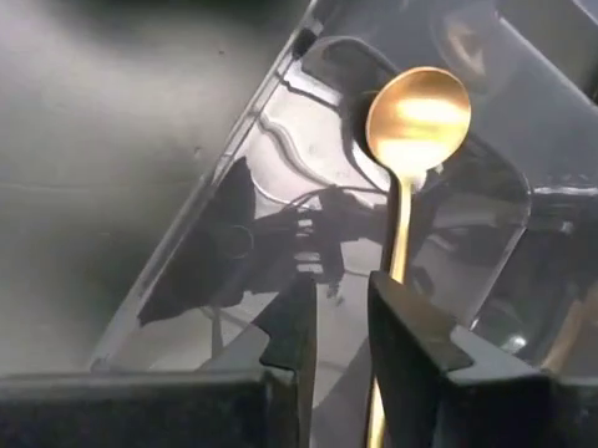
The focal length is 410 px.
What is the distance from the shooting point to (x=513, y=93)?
169 mm

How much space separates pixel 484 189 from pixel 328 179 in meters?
0.073

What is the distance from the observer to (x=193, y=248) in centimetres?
15.3

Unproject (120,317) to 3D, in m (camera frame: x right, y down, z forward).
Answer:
(-0.065, 0.034, 0.149)

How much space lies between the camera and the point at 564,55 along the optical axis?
182mm

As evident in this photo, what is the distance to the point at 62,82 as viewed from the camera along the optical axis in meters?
0.135

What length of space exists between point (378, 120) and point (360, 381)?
0.365 feet

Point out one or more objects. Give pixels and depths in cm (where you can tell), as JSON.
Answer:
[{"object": "gold spoon", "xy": [416, 118], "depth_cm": 15.9}, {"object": "clear bin", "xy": [283, 249]}]

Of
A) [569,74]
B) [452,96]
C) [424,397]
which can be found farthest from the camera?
[569,74]

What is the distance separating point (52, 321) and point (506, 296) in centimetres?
18.4

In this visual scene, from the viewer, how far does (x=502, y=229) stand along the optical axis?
18.1cm

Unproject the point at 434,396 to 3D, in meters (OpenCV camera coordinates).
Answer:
(0.022, 0.028, 0.066)

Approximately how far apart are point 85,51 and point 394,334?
0.433 ft

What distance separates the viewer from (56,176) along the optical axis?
13.8 cm

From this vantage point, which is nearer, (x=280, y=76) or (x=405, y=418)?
(x=405, y=418)

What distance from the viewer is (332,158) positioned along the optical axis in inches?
6.33

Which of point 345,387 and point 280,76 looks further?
point 345,387

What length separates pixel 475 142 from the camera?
0.175 metres
